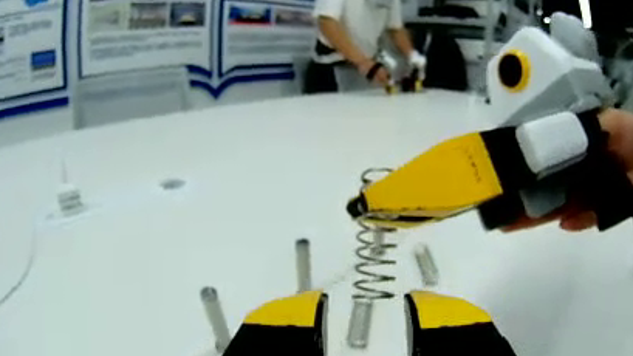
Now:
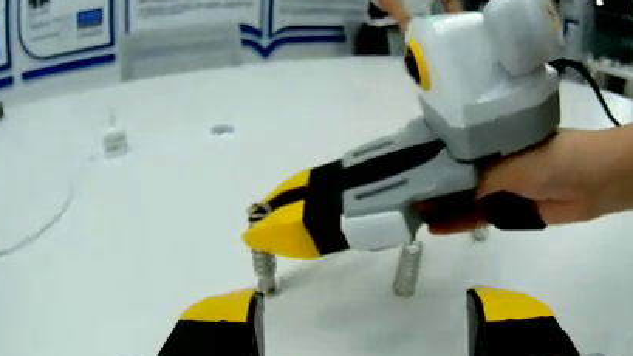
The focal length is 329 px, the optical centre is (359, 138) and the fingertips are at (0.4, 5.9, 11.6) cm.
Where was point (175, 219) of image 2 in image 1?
[134, 281]
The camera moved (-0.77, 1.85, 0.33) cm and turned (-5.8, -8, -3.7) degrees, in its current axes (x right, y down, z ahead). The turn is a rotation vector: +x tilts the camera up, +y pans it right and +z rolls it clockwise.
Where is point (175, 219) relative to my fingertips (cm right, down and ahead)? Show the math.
In image 1: (134, 281)
Lens distortion: too large to triangulate
Depth by eye ≈ 26.8 cm
Right of the camera ≈ -17.2 cm
Down from the camera ≈ 7.6 cm
Offset = (right, down, depth) - fingertips = (-17.2, 7.6, 26.8) - (0.4, 5.9, 11.6) = (-17.6, 1.7, 15.2) cm
Would closing now pinch that exact spot? no
